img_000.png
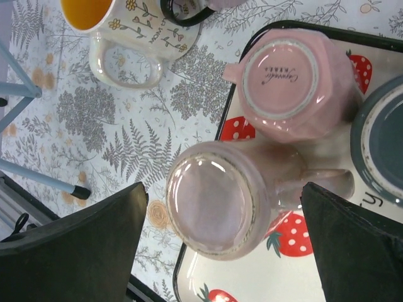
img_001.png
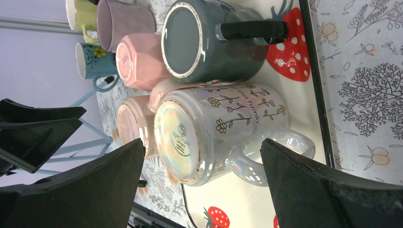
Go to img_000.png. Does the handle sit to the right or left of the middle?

left

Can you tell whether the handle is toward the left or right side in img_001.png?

right

